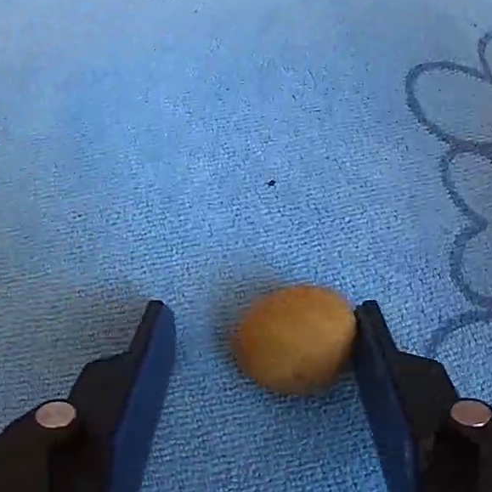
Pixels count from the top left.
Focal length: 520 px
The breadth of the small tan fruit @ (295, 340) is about 0.025 m.
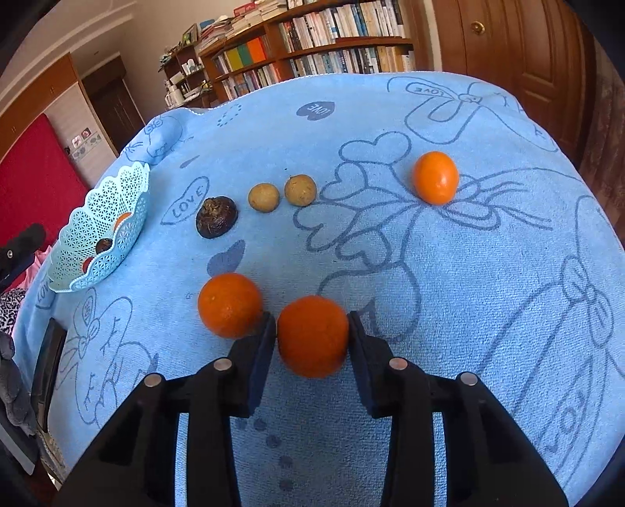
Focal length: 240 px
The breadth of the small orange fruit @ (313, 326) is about 0.032 m.
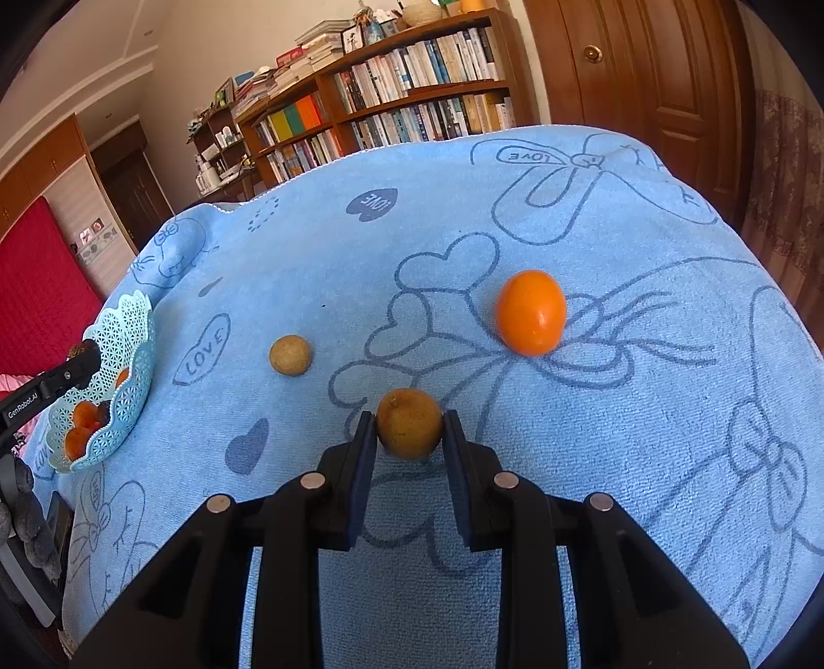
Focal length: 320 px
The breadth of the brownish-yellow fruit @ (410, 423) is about 0.024 m.
